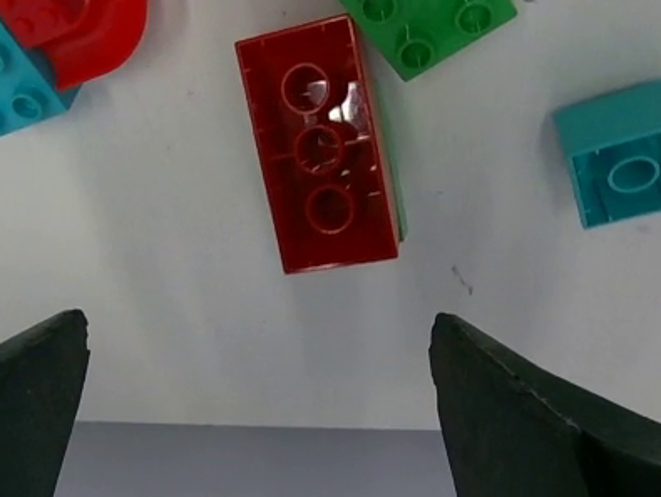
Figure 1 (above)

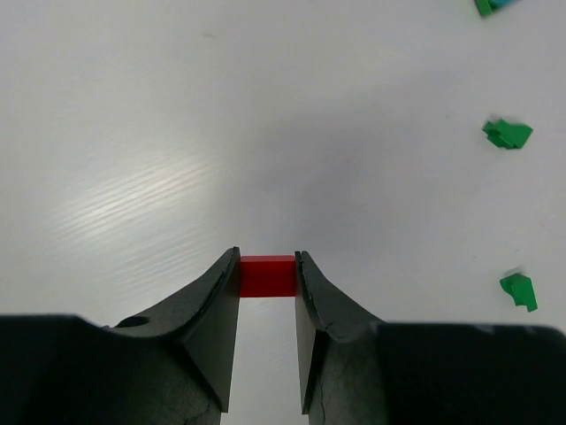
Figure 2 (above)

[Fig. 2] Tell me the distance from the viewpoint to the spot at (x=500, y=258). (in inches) about 12.4 inches
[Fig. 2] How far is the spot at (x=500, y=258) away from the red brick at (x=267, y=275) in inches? about 10.5 inches
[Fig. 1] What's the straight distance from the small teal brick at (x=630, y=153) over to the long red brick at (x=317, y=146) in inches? about 3.3 inches
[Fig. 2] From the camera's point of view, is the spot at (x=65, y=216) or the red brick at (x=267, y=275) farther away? the spot at (x=65, y=216)
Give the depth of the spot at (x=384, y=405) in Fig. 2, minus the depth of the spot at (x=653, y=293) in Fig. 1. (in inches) -8.9 inches
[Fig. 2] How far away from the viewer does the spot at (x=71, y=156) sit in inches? about 10.0 inches
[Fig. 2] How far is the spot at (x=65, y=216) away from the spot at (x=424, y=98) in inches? about 11.7 inches
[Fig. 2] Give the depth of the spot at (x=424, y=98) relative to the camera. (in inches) about 11.2 inches
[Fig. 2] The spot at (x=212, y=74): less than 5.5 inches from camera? no
